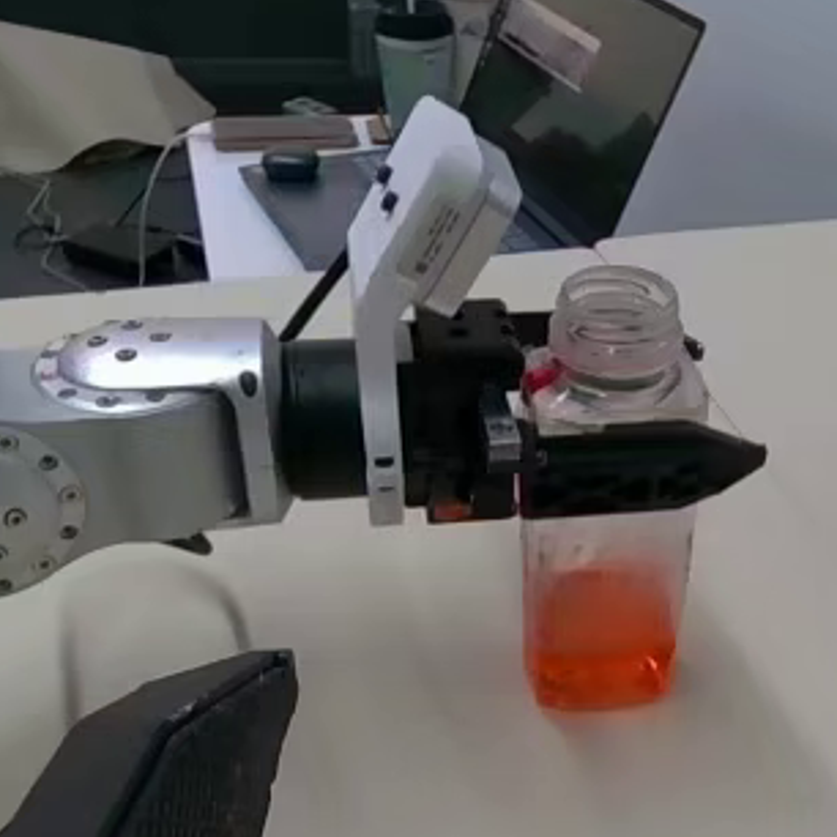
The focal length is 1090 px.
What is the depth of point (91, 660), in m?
0.39
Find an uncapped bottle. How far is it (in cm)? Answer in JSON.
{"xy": [611, 529], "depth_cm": 33.3}
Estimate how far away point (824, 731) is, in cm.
38.8
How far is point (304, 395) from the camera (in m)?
0.30
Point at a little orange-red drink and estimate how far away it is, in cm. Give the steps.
Location: (597, 646)
Edge pixels: (526, 635), (674, 635)
Size in pixels = 674 - 526 = 148 px
Actual size ≈ 5.1 cm
Depth = focal length · actual size / size in pixels = 1090 · 5.1 / 148 = 37.6 cm
